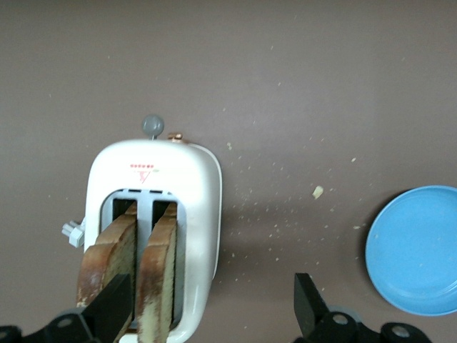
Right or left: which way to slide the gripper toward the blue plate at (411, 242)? right
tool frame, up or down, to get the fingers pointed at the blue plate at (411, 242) down
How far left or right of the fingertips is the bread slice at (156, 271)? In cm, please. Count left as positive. 4.7
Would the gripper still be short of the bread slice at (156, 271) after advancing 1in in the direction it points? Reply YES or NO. YES
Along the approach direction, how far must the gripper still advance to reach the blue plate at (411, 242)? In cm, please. 25.9
